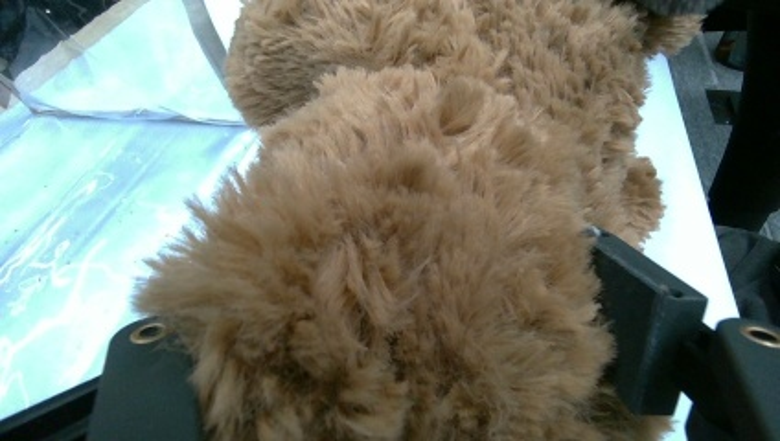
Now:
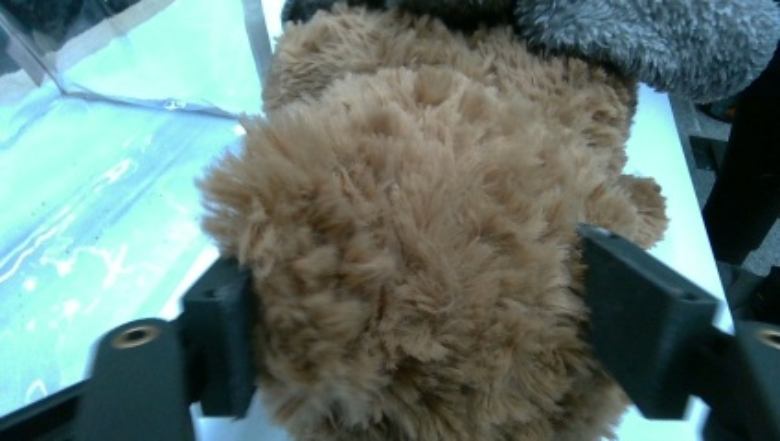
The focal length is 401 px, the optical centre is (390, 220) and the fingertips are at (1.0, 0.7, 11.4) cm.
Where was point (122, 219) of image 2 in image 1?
[93, 241]
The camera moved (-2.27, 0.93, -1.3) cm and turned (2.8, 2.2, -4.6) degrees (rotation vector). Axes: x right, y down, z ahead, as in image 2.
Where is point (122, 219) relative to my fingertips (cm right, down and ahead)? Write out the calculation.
Match in image 1: (93, 241)
Lens distortion: small
With the camera's turn undone = (93, 241) rotated by (-2.8, -2.2, 4.6) degrees = (66, 236)
Parallax in x = 66 − 122 = -56 px
Pixels from centre = 66 − 390 = -324 px
Depth = (focal length × move right − pixels from centre × move ahead) / parallax = (401 × (-2.27) − (-324) × (-1.3)) / (-56) = (-910.27 − 421.2) / (-56) = -1331.47 / (-56) = 23.8 cm
Right of the camera ≈ -16.1 cm
Down from the camera ≈ -0.1 cm
From the fingertips = (right, down, depth) − fingertips = (-16.1, -0.1, 23.8) − (1.0, 0.7, 11.4) = (-17.1, -0.8, 12.4) cm
Would the fingertips close on that exact spot? no
